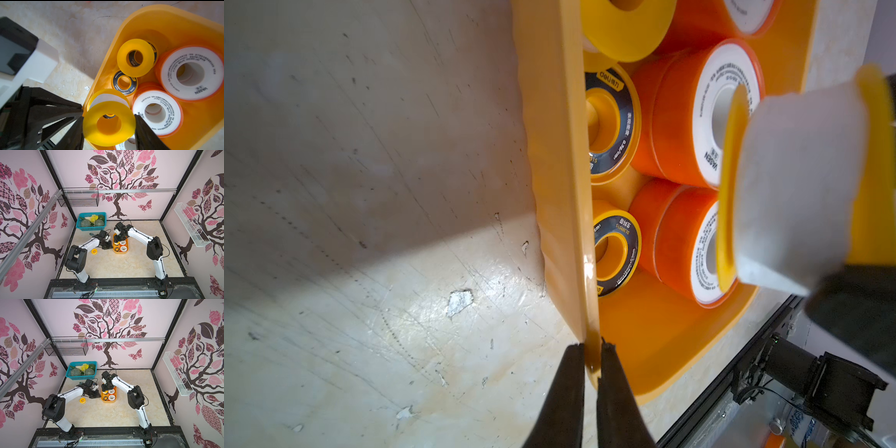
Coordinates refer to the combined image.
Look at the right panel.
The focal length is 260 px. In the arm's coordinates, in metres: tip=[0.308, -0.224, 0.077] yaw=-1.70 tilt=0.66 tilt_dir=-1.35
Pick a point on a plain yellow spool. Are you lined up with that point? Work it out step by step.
Plain yellow spool: at (799, 184)
Spot straight below the gripper: (521, 286)
Offset right in the image ≈ 0.020 m
Offset up in the image ≈ 0.064 m
Image right, in the arm's axes = (cos(yaw), sin(yaw)) = (cos(-1.70), sin(-1.70)) = (-0.129, -0.992)
Image up, in the arm's axes = (-sin(yaw), cos(yaw)) = (0.992, -0.129)
Move = offset right × image right + offset up × image up = 0.020 × (-0.129, -0.992) + 0.064 × (0.992, -0.129) = (0.061, -0.028) m
Goal = tip + move = (0.308, -0.224) + (0.061, -0.028) = (0.369, -0.252) m
Length of the move = √(0.061² + (-0.028)²) = 0.067 m
Lined up (within 0.02 m)? 0.067 ≥ 0.02, so no
